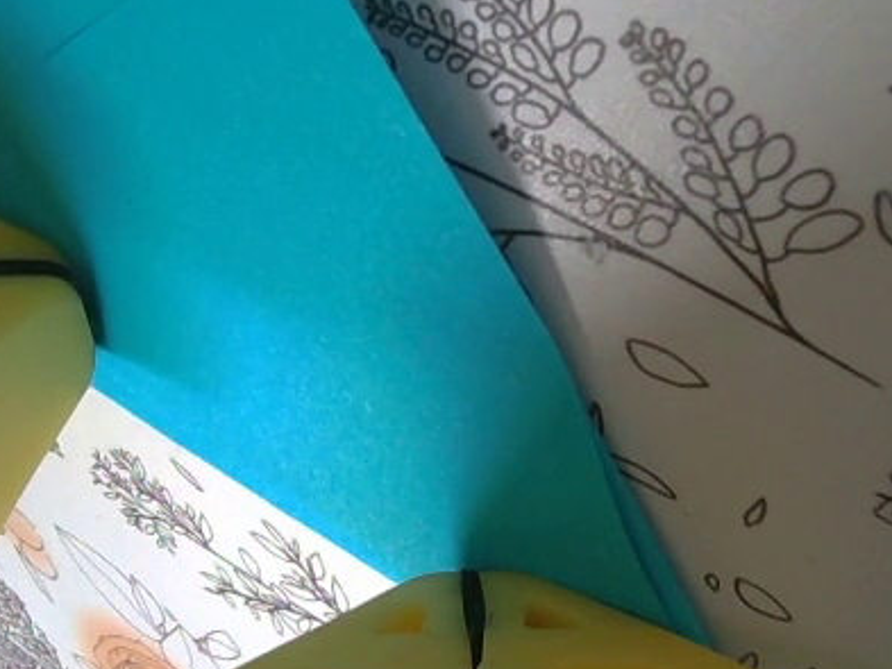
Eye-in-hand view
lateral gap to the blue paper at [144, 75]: 30 millimeters left.
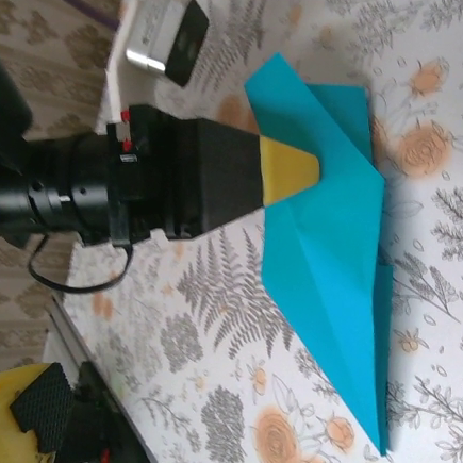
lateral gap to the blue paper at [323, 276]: 29 millimeters right.
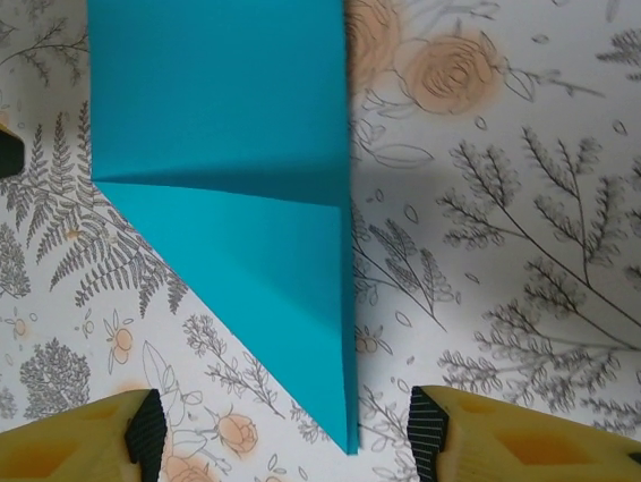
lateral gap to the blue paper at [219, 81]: 24 millimeters left.
